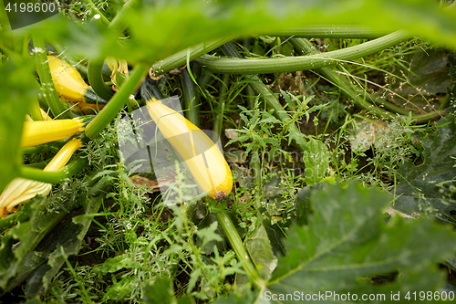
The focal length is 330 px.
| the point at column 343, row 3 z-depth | 25 cm. |
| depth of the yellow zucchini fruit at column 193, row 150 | 53 cm. |
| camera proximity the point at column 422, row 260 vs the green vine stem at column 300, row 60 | The point at column 422, row 260. |
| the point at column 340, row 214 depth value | 34 cm. |
